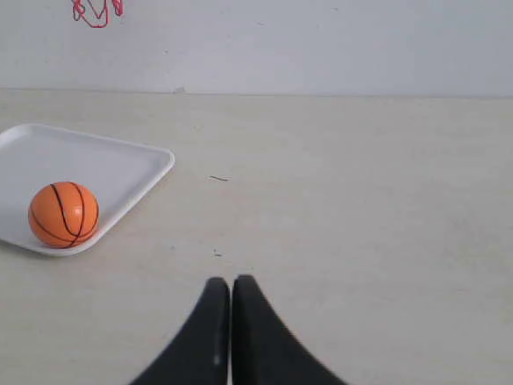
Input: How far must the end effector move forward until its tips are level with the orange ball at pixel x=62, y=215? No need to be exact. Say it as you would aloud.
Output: two hundred thirty-nine millimetres
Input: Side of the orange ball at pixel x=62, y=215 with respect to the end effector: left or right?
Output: left
